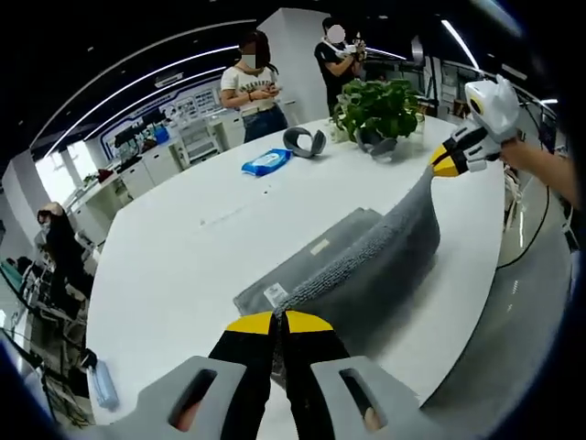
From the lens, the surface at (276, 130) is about 1.3 metres away.
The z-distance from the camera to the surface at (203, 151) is 2.4 metres.
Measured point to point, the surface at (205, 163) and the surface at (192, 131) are 1.9 metres apart.
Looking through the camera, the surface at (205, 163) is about 0.9 metres away.
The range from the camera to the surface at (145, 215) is 0.6 metres.
